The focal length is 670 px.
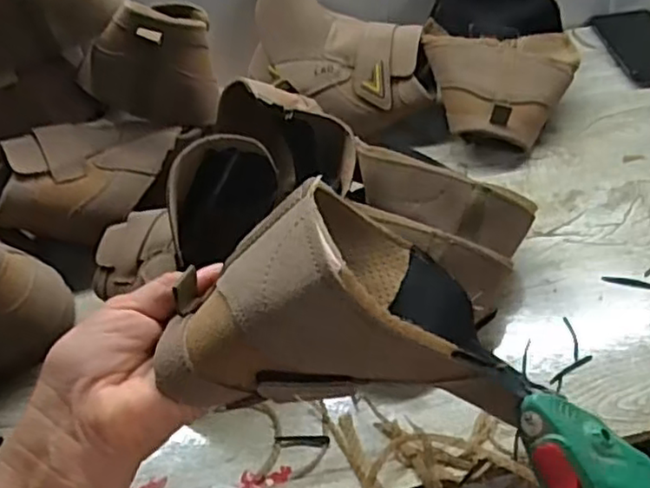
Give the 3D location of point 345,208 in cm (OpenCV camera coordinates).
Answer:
(1.3, -2.2, 41.5)

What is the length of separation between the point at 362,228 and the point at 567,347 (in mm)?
264

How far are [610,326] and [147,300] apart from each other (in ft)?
1.396

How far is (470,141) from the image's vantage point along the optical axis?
2.659 ft

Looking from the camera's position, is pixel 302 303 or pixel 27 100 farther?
pixel 27 100

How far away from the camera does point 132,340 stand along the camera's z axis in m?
0.323

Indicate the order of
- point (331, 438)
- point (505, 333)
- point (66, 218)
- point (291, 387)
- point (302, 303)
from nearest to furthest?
point (302, 303) → point (291, 387) → point (331, 438) → point (505, 333) → point (66, 218)

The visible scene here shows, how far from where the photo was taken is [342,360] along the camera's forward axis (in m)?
0.286

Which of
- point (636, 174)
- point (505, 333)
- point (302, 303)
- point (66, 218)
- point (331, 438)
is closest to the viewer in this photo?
point (302, 303)

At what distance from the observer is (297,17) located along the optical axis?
0.785m

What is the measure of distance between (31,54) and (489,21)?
0.533 meters

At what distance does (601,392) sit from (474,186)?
0.201 m

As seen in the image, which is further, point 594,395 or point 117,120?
point 117,120

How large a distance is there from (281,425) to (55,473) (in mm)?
275

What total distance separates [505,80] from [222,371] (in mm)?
567

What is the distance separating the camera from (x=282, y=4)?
2.547 feet

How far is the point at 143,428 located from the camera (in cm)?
30.3

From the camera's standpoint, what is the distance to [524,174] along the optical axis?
753 millimetres

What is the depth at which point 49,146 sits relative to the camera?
674 mm

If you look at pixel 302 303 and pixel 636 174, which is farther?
pixel 636 174

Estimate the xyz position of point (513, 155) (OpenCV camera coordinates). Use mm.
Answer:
(223, -104, 783)

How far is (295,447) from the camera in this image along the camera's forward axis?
532 millimetres

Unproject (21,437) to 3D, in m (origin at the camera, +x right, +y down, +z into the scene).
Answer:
(-0.134, 0.086, 0.300)
